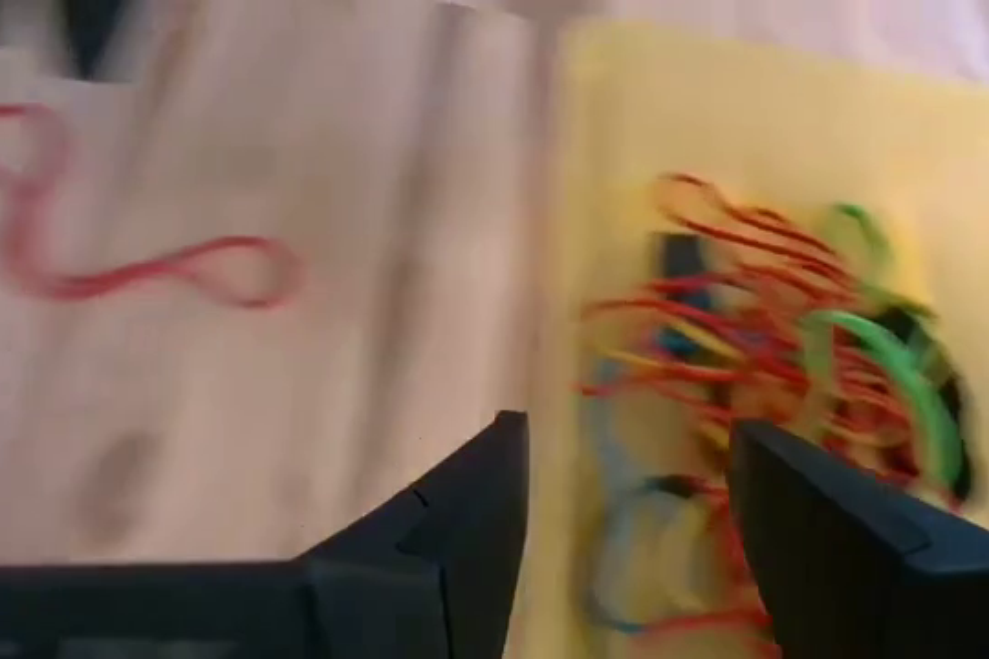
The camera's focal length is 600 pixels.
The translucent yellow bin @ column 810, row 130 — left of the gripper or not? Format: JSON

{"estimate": false}

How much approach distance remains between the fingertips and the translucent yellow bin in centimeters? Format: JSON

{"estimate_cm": 15.4}

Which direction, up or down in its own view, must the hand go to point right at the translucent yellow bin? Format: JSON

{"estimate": "up"}

